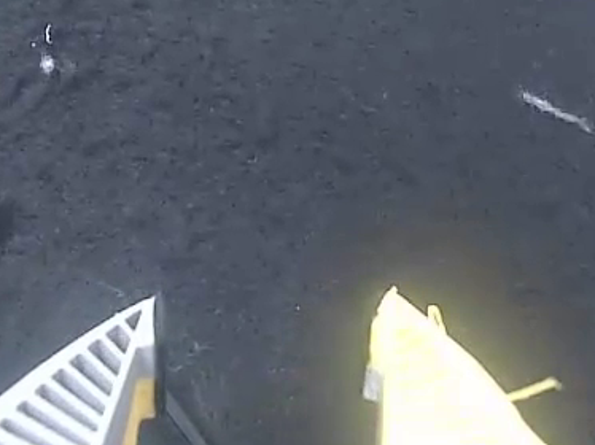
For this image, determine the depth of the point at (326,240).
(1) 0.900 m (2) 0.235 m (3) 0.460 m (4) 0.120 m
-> (2)
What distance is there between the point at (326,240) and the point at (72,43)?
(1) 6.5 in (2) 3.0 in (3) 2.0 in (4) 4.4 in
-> (4)
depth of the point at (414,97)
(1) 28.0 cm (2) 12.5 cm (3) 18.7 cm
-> (1)
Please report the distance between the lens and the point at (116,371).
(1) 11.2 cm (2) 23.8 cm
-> (1)
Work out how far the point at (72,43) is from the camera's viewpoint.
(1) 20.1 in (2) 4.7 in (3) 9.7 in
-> (3)
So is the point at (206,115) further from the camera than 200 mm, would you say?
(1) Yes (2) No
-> (1)
